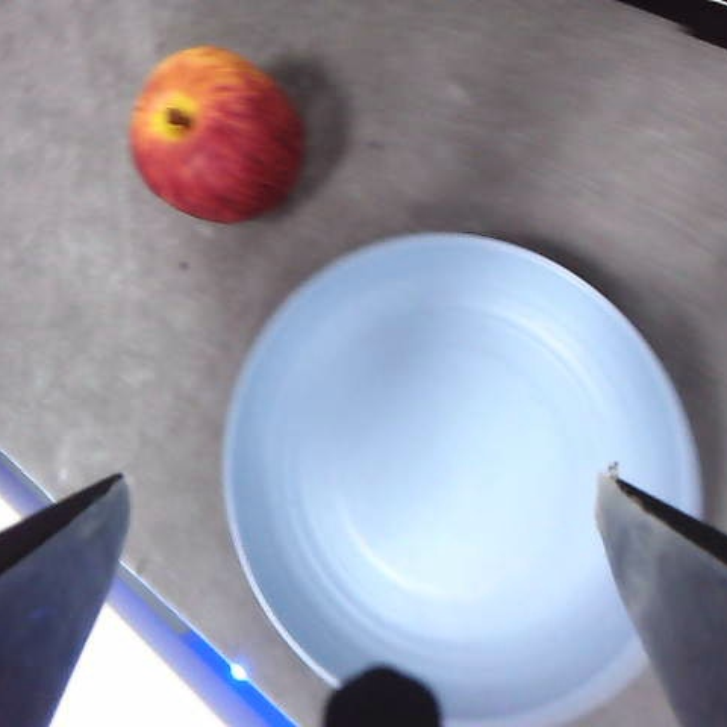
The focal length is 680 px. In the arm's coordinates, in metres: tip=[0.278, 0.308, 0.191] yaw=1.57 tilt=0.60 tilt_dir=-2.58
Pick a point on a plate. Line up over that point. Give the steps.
Plate: at (465, 474)
Where the gripper would land: (506, 473)
Error right in the picture ≈ -0.018 m
Error up in the picture ≈ -0.001 m
Picture right, in the arm's axes = (cos(yaw), sin(yaw)) = (cos(1.57), sin(1.57)) = (0.001, 1.000)
Picture up, in the arm's axes = (-sin(yaw), cos(yaw)) = (-1.000, 0.001)
Move = error right × picture right + error up × picture up = -0.018 × (0.001, 1.000) + (-0.001) × (-1.000, 0.001) = (0.001, -0.018) m
Target = tip + move = (0.278, 0.308) + (0.001, -0.018) = (0.279, 0.290) m
Distance to move = √(0.001² + (-0.018)²) = 0.018 m
Already lined up (within 0.02 m)? 0.018 < 0.02, so yes
